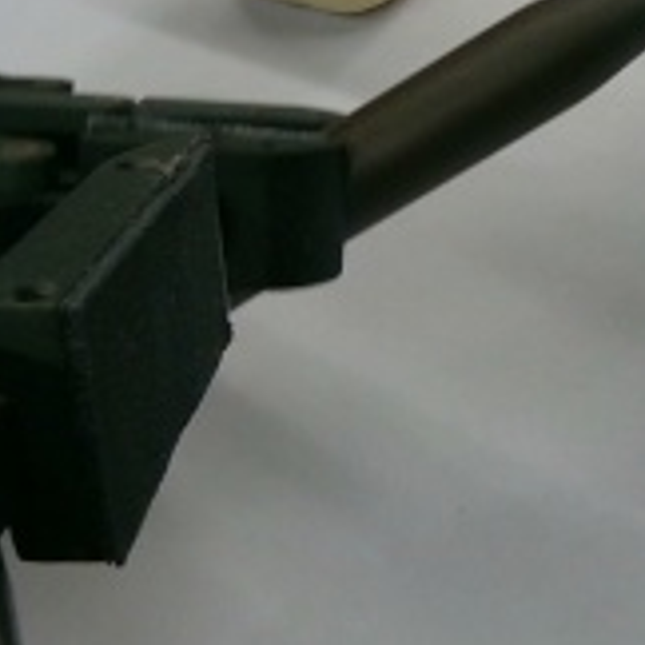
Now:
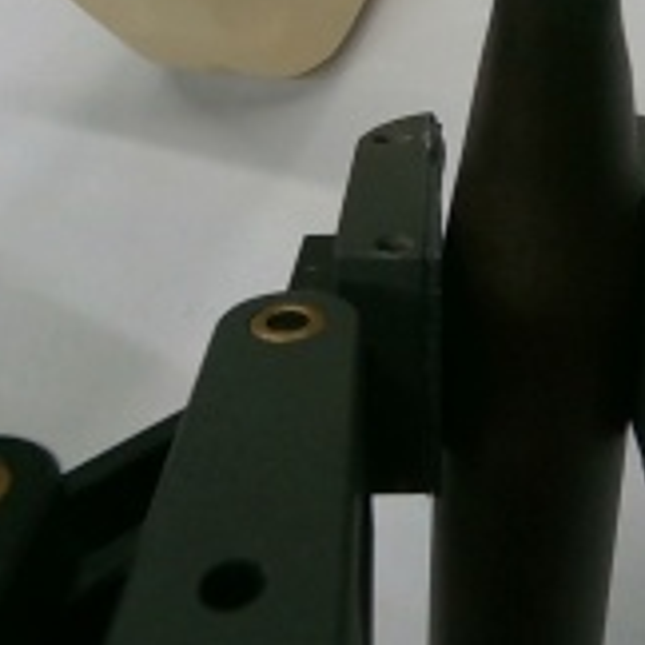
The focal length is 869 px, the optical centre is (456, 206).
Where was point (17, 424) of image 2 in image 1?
hidden
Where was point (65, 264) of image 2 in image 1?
hidden
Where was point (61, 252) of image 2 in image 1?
hidden
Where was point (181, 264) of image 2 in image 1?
hidden
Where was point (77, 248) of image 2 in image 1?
hidden
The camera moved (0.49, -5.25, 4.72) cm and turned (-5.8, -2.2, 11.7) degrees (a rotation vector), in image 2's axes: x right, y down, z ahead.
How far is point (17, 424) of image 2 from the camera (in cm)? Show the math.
In image 1: hidden, so can't triangulate
Estimated depth ≈ 23.8 cm
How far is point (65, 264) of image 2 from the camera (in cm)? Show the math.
In image 1: hidden, so can't triangulate
Estimated depth ≈ 25.9 cm
